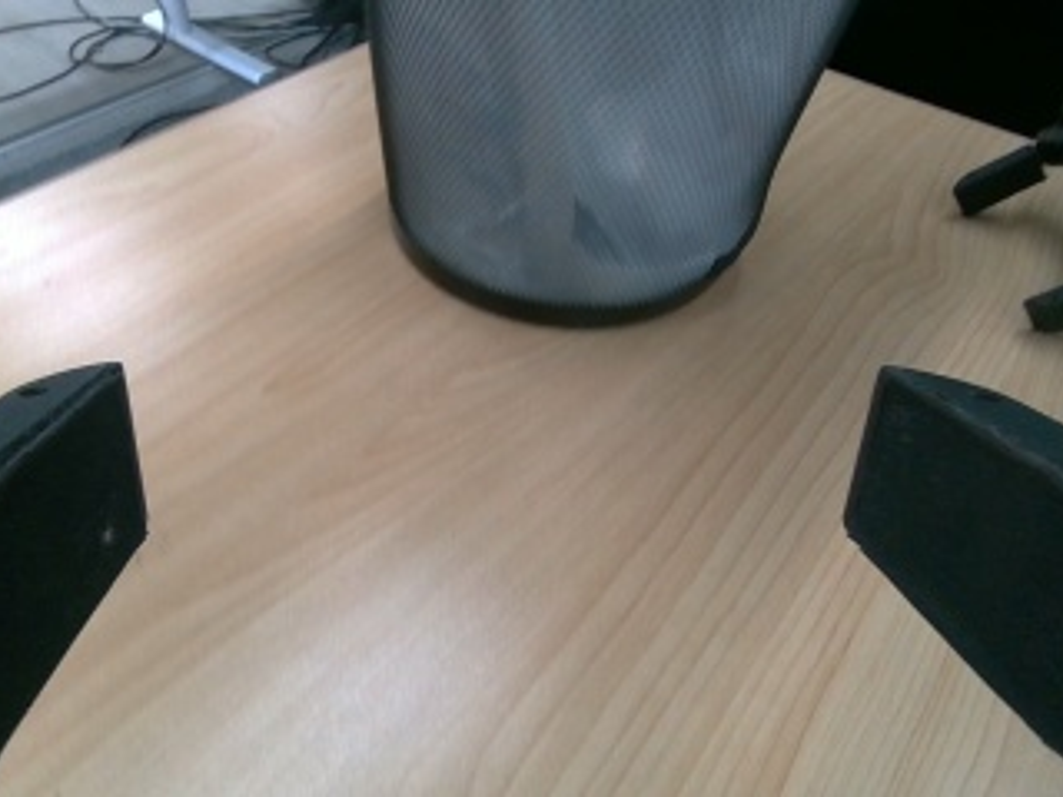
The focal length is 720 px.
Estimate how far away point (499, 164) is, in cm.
28.5
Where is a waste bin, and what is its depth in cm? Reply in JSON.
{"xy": [586, 117], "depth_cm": 26.2}
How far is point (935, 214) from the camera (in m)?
0.41
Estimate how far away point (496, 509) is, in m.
0.28
